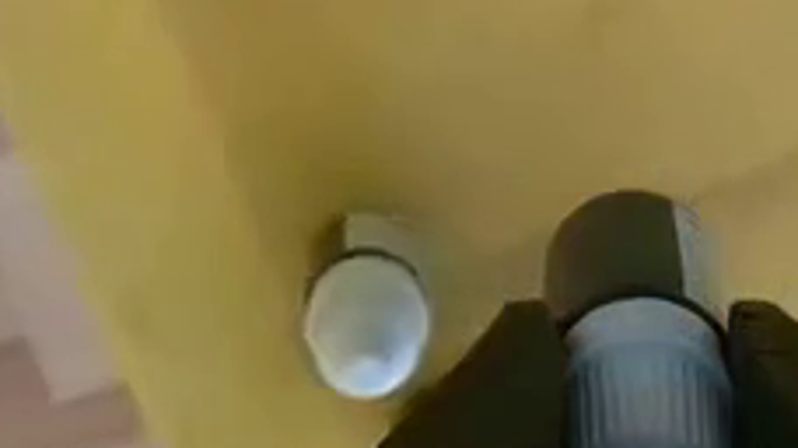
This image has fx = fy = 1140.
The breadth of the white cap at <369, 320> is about 2 cm.
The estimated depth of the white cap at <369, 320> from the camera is 16 cm.
